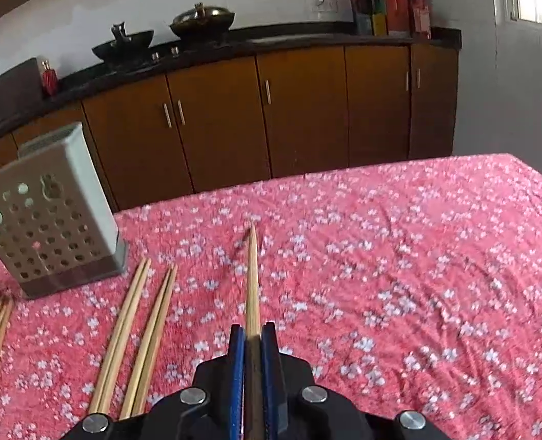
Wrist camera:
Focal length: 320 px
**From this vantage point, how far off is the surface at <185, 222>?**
The camera is 347mm from the surface at <185, 222>.

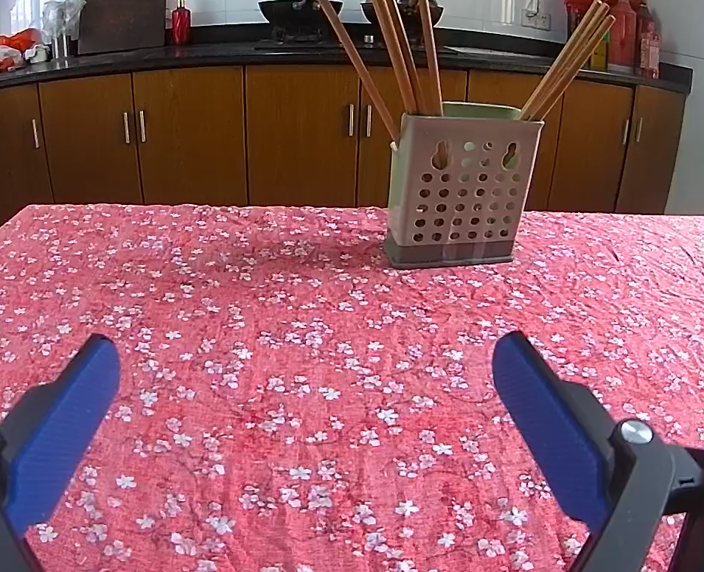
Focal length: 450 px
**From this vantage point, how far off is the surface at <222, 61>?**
The camera is 1260mm from the surface at <222, 61>.

